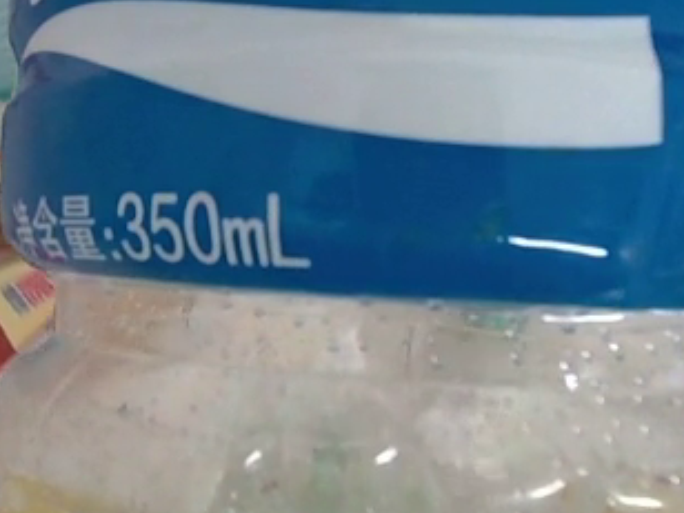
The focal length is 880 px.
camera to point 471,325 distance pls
Around 2.5 inches
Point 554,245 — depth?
Around 2.5 inches
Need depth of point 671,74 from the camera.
Around 2.6 inches
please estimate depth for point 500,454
Around 2.5 inches
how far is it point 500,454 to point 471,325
Around 0.4 inches
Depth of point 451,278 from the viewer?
Around 2.5 inches
